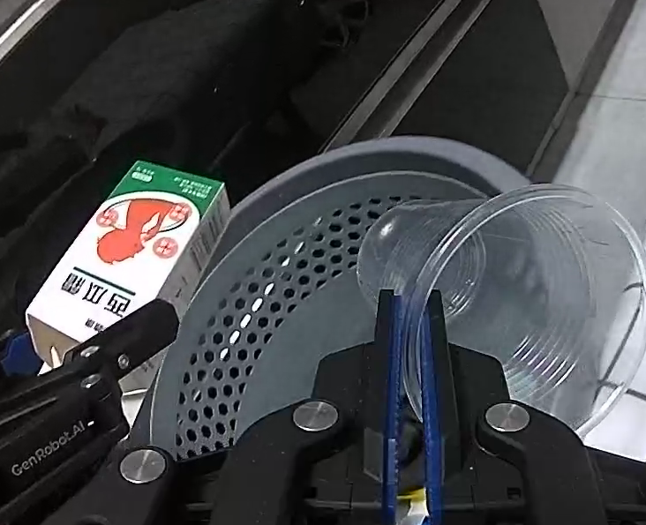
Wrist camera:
The camera depth at the surface at [123, 63] is 0.343 metres.
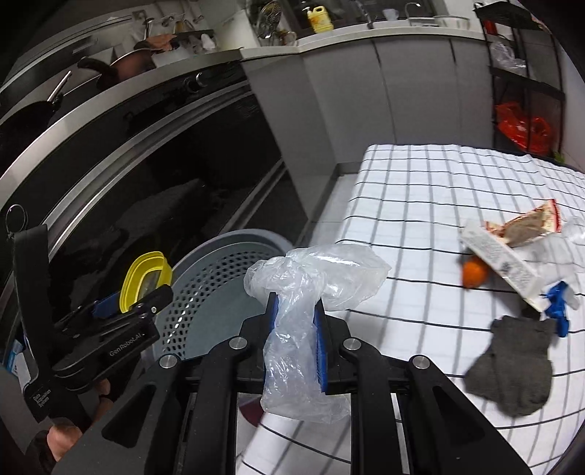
The camera depth at the surface at [298, 384] is 0.083 metres.
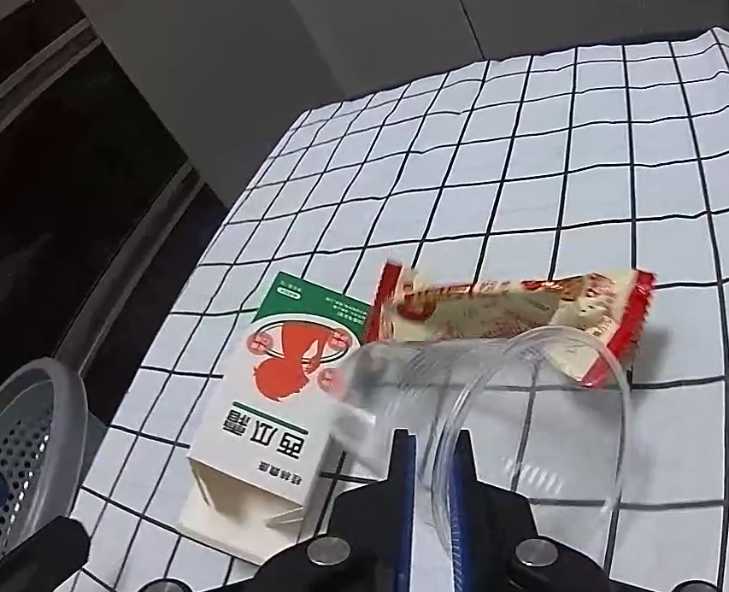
The camera depth at the surface at [269, 581] is 0.069 metres.
